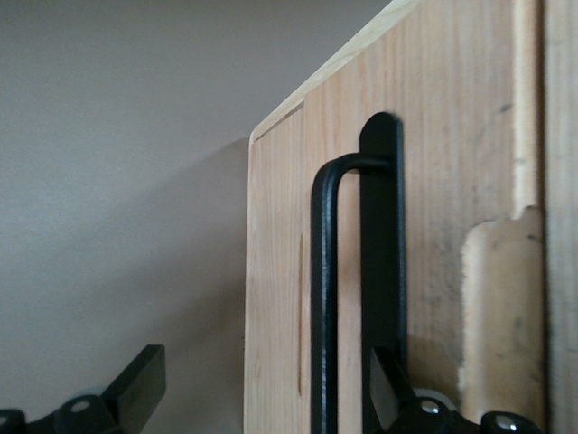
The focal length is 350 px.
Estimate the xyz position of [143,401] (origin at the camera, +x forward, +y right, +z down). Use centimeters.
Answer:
(12.5, -5.3, 6.5)

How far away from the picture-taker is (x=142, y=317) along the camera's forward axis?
13.55 inches

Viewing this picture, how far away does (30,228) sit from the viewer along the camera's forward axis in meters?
0.31

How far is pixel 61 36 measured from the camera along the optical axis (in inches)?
12.78

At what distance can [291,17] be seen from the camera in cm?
41.8

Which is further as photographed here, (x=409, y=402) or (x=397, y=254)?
(x=397, y=254)

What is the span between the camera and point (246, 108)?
396 millimetres

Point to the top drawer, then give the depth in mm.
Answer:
(433, 227), 139 mm

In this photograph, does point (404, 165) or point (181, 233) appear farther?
point (181, 233)

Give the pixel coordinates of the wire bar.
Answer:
(323, 298)

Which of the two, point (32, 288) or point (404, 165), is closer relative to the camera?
point (404, 165)

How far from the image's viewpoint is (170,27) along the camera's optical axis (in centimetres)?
36.3

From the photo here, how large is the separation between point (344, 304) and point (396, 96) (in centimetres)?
10.8

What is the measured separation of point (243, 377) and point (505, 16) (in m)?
0.38

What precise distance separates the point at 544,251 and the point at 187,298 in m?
0.32

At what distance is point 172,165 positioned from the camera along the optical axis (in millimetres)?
363

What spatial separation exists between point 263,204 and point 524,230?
0.834 feet

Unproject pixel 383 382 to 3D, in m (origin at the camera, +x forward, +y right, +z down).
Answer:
(0.123, 0.032, 0.056)

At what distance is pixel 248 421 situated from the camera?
14.29 inches
